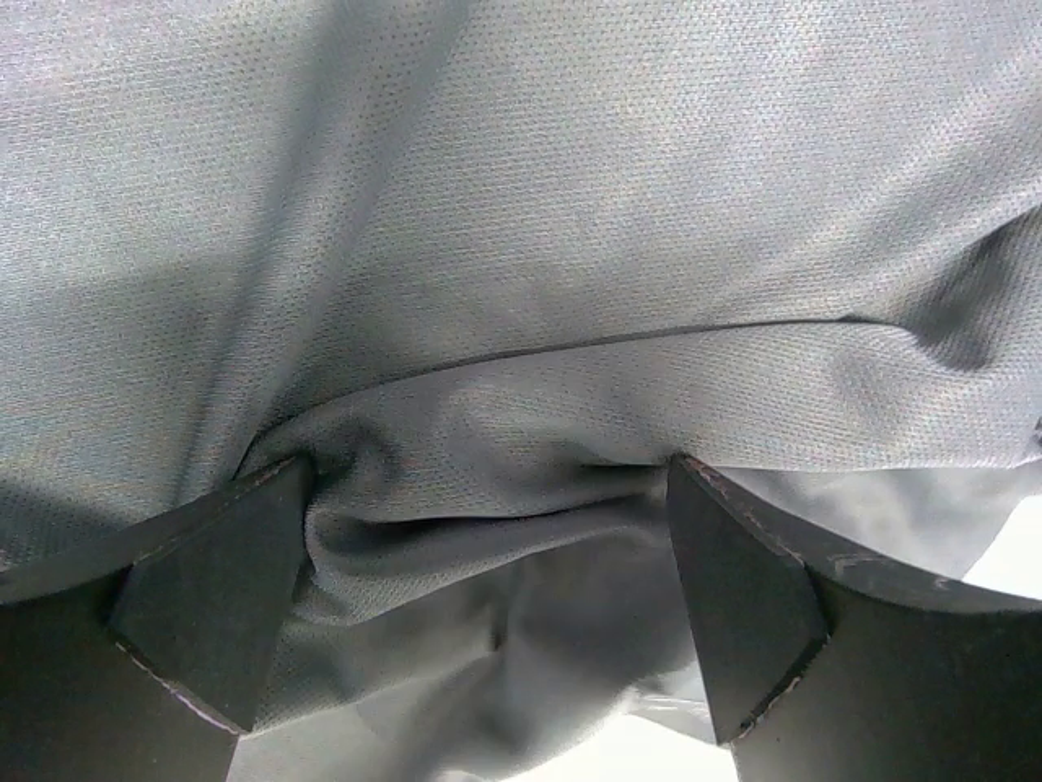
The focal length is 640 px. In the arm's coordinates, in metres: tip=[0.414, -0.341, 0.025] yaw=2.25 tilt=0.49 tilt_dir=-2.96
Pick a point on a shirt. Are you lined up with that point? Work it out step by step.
Shirt: at (570, 245)
Spot straight below the gripper: (478, 451)
Offset right in the picture ≈ 0.023 m
Offset up in the picture ≈ 0.049 m
Picture right, in the arm's axes = (cos(yaw), sin(yaw)) = (cos(2.25), sin(2.25)) = (-0.628, 0.778)
Picture up, in the arm's axes = (-sin(yaw), cos(yaw)) = (-0.778, -0.628)
Move = offset right × picture right + offset up × picture up = 0.023 × (-0.628, 0.778) + 0.049 × (-0.778, -0.628) = (-0.053, -0.013) m
New position = tip + move = (0.414, -0.341) + (-0.053, -0.013) = (0.361, -0.354) m
Length of the move = √((-0.053)² + (-0.013)²) = 0.055 m
Lined up (within 0.02 m)? 0.055 ≥ 0.02, so no
